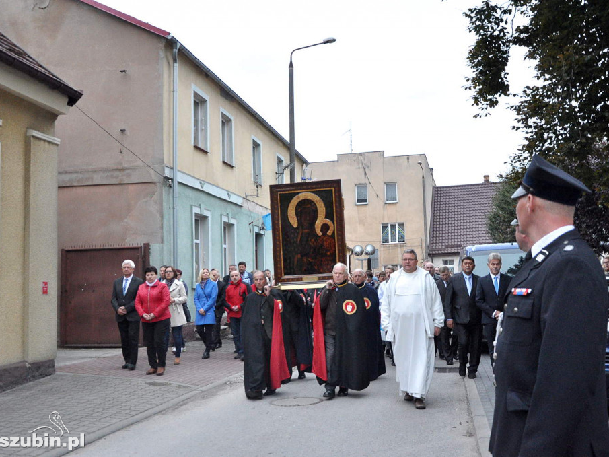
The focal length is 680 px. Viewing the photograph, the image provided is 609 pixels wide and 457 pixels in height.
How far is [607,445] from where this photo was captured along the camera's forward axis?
2408 mm

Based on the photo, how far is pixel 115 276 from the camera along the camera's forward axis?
16.1m

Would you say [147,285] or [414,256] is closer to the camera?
[414,256]

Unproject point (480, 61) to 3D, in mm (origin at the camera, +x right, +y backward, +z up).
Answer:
(3360, -12906, 3180)

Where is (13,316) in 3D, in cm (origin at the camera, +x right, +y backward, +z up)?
(-450, -1057, -136)

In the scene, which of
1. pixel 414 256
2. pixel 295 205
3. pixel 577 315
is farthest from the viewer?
pixel 295 205

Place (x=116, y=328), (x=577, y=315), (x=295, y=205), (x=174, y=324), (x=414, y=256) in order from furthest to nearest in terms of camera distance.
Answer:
(x=116, y=328)
(x=174, y=324)
(x=295, y=205)
(x=414, y=256)
(x=577, y=315)

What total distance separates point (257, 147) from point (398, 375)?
16.9 meters

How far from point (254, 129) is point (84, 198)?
29.0 ft

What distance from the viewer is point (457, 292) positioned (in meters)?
11.7

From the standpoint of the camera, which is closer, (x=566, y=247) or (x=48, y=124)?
(x=566, y=247)

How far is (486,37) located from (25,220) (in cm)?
887

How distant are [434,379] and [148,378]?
478cm

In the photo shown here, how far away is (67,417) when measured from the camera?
830 cm

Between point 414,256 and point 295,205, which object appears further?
point 295,205

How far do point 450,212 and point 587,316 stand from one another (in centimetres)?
4844

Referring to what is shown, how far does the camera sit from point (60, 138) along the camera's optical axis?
17.3 m

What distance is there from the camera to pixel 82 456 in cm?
659

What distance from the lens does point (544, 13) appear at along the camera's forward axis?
11.3m

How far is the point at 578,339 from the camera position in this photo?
234cm

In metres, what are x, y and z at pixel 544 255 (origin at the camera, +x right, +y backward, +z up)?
(0.91, -2.57, -0.10)

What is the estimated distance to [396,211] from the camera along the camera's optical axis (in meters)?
45.4

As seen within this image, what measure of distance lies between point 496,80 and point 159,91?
8260 mm
